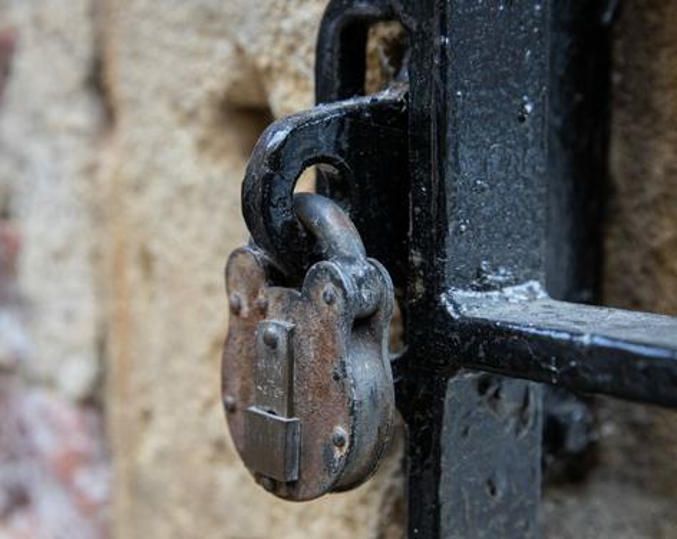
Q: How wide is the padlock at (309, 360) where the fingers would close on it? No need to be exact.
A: 5 cm.
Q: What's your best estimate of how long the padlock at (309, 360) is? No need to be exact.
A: 10 cm.
